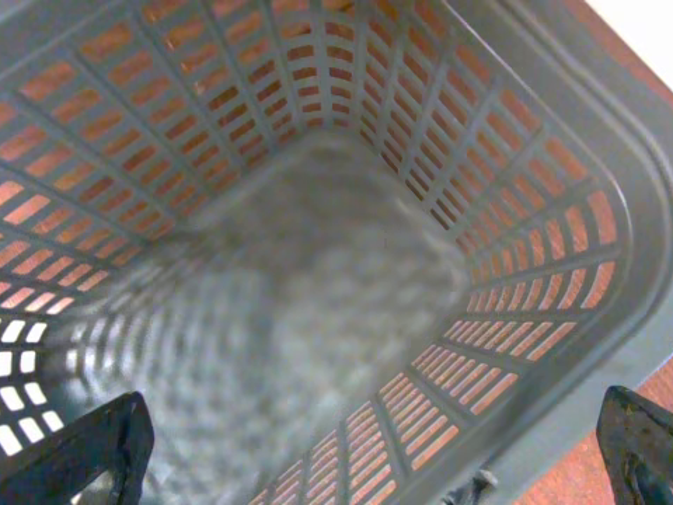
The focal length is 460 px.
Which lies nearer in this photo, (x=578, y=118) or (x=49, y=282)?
(x=578, y=118)

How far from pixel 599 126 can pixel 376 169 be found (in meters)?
0.267

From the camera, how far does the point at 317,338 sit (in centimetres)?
41.6

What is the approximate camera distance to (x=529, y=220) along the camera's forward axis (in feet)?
0.931

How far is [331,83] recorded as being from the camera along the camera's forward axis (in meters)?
0.387

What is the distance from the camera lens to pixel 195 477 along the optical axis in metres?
0.400

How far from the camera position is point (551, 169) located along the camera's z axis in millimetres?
228

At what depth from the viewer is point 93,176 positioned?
1.048ft

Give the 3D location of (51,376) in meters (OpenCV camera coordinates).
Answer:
(-0.251, 0.110, 0.425)

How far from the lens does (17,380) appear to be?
0.392m

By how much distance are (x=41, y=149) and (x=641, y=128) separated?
310 millimetres

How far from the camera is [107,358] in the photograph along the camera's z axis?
0.427 m

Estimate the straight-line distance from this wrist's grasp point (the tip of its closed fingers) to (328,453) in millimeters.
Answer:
263

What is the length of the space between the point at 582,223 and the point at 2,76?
303mm

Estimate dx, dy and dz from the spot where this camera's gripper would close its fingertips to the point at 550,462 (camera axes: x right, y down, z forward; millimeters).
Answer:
(69, 41, 61)

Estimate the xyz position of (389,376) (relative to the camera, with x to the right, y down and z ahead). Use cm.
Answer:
(4.8, 11.1, 40.4)

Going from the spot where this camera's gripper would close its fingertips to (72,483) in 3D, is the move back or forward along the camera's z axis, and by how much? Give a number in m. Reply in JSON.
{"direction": "back", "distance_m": 0.017}

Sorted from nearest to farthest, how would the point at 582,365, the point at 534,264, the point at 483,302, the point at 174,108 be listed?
1. the point at 582,365
2. the point at 534,264
3. the point at 174,108
4. the point at 483,302

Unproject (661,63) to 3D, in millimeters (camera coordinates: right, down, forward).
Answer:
(360, -210, 470)

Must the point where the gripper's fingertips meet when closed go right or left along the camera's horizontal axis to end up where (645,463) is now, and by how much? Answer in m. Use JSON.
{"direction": "right", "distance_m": 0.045}

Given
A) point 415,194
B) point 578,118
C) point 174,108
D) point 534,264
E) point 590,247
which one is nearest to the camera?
point 578,118

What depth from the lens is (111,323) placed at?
43.2 cm

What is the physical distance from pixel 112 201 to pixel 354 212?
7.91 inches

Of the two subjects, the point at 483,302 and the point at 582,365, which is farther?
the point at 483,302

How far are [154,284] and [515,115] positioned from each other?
346 millimetres

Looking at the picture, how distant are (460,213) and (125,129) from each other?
0.251 metres
